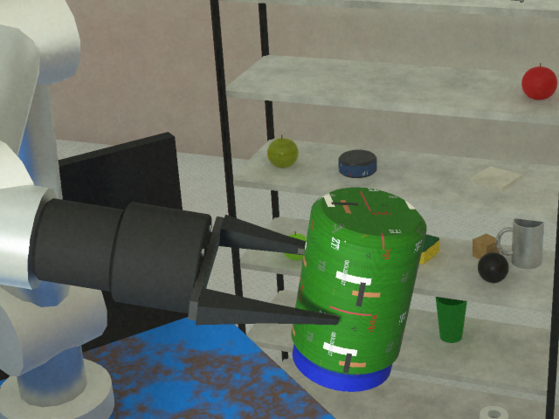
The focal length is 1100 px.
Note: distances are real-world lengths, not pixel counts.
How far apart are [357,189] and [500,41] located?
2.969 metres

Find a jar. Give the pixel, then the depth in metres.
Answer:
[356,286], 0.725 metres

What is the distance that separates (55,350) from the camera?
44.47 inches

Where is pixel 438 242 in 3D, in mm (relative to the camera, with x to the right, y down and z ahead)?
(363, 75, 2512)

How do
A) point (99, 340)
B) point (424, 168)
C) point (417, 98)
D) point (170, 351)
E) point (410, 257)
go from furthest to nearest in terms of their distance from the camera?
point (424, 168) > point (417, 98) > point (99, 340) > point (170, 351) > point (410, 257)

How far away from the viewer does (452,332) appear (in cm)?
254.9

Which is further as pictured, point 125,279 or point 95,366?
point 95,366

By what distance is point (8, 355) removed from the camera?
1125mm

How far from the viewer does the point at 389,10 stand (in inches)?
145.90

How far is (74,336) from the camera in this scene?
114.0 cm

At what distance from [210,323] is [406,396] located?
2085 millimetres

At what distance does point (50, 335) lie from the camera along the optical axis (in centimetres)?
111.4

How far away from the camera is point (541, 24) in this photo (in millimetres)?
3535

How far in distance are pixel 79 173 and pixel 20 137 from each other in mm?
465

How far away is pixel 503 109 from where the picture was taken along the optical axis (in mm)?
2162

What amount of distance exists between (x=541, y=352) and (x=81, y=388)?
1.560 metres

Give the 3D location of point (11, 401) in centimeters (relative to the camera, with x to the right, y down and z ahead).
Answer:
(-28.6, 20.5, 117.9)

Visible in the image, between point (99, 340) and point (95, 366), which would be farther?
point (99, 340)
